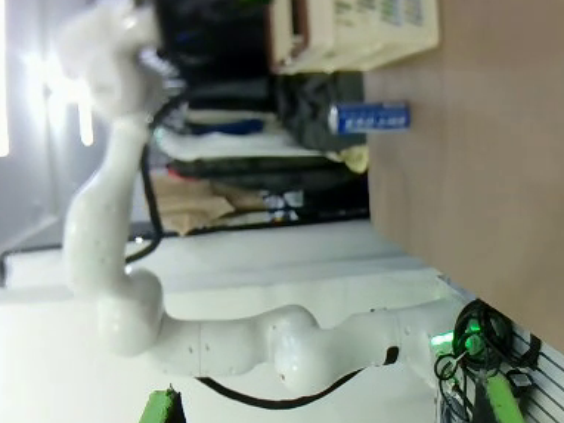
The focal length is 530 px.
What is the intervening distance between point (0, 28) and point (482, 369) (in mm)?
2410

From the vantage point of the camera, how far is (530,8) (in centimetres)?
50.3

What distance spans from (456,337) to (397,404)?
93.7 centimetres

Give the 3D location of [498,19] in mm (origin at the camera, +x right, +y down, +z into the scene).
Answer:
(250, -226, 569)

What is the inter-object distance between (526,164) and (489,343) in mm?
396

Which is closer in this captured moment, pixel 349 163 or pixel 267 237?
pixel 349 163

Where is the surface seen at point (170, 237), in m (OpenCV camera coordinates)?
(-0.379, 0.086, 1.805)

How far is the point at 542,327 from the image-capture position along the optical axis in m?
0.540

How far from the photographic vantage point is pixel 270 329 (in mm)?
960

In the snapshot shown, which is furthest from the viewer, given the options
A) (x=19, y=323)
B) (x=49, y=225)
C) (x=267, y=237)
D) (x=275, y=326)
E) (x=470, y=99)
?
(x=49, y=225)

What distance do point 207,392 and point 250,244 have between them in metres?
0.515

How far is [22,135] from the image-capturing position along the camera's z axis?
2.326 m

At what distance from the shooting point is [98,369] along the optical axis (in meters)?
1.610

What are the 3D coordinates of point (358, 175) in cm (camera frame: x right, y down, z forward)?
(24.1, -11.6, 170.3)

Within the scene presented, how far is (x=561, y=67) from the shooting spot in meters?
0.468

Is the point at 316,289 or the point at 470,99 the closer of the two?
the point at 470,99

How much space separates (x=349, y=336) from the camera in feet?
3.091

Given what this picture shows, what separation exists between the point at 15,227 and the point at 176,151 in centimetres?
106.1

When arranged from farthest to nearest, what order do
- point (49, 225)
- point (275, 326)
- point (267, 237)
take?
point (49, 225)
point (267, 237)
point (275, 326)

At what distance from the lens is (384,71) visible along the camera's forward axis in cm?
96.2

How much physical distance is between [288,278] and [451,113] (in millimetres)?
1040

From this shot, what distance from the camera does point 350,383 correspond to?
1.686 m

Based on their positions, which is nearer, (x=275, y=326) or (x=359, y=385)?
(x=275, y=326)
